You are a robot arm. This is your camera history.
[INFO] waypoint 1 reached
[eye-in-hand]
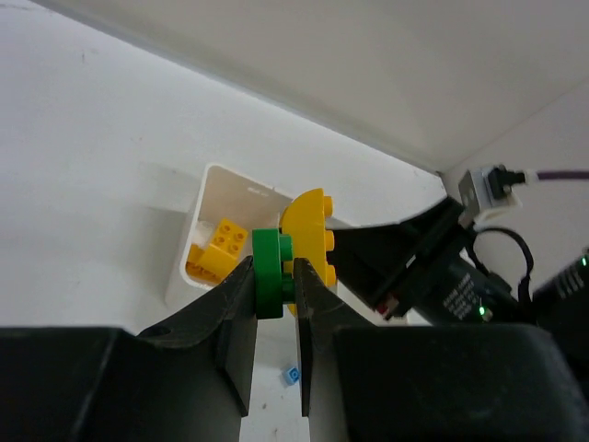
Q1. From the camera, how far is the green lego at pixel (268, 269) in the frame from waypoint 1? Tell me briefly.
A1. 129 millimeters or so.

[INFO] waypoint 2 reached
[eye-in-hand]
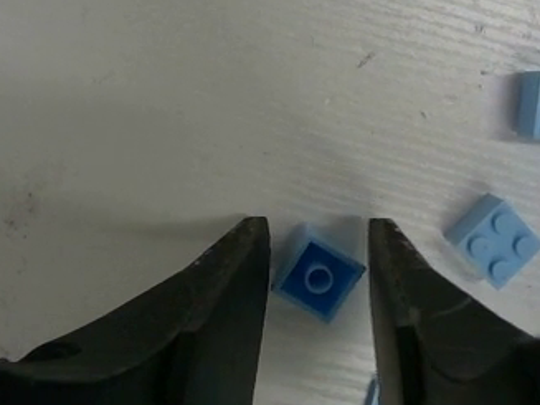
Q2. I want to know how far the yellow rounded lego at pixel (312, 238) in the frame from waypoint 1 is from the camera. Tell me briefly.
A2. Around 159 millimeters.

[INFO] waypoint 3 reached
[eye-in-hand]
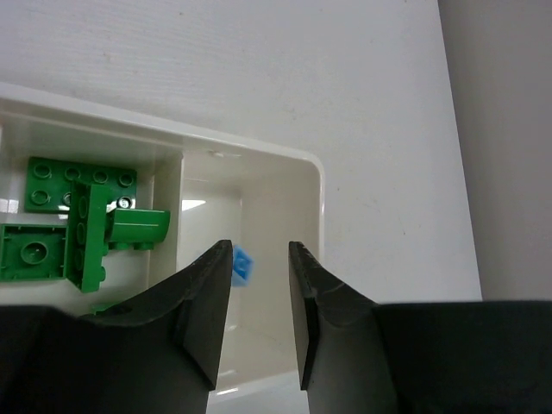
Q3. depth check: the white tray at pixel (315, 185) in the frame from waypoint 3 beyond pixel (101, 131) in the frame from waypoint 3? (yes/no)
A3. yes

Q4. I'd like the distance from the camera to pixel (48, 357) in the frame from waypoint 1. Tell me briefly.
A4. Around 32 millimeters.

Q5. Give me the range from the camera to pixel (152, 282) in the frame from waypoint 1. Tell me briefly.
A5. Somewhere near 374 millimeters.

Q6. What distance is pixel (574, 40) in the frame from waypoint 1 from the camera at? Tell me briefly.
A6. I'd estimate 633 millimeters.

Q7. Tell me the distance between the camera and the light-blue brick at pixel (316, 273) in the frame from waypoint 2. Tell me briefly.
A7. Maybe 153 millimeters.

